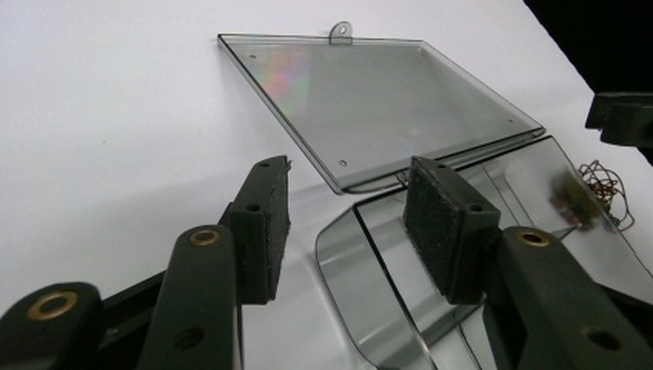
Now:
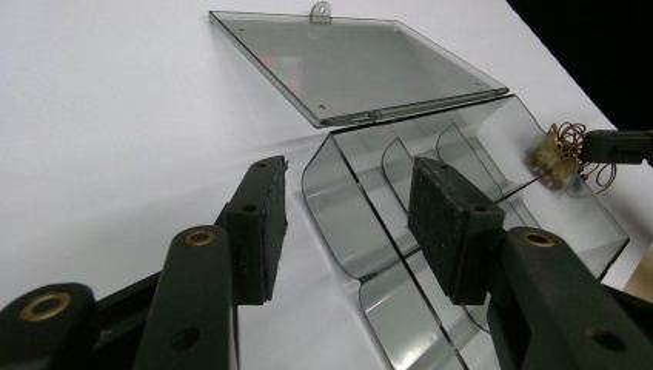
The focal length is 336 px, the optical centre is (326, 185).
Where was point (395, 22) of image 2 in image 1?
[419, 42]
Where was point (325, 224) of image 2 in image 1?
[340, 296]
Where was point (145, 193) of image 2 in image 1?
[135, 264]
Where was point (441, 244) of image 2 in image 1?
on the gripper
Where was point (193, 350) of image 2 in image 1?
on the gripper
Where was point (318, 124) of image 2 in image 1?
[338, 190]
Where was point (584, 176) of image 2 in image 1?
[612, 217]
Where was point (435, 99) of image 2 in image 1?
[467, 147]
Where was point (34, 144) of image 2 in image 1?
[5, 207]
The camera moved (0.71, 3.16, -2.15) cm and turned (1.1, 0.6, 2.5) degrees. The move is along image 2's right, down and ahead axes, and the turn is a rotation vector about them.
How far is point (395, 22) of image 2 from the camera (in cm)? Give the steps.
In image 1: (419, 42)
Lens distortion: small
Corrected for the turn = (419, 42) rotated by (-1.1, -0.6, -2.5) degrees = (408, 46)
Parallax in y = 46 - 22 = 24 px
Pixels from centre = 46 - 185 = -139 px
Depth = (focal length × move down - pixels from centre × move ahead) / parallax = (336 × 3.16 - (-139) × (-2.15)) / 24 = (1061.76 - 298.85) / 24 = 762.91 / 24 = 31.8 cm
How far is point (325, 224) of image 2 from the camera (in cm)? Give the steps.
In image 1: (340, 296)
Lens distortion: small
Corrected for the turn = (340, 296) rotated by (-1.1, -0.6, -2.5) degrees = (342, 303)
Parallax in y = 303 - 224 = 79 px
Pixels from centre = 303 - 185 = 118 px
Depth = (focal length × move down - pixels from centre × move ahead) / parallax = (336 × 3.16 - 118 × (-2.15)) / 79 = (1061.76 - (-253.7)) / 79 = 1315.46 / 79 = 16.7 cm
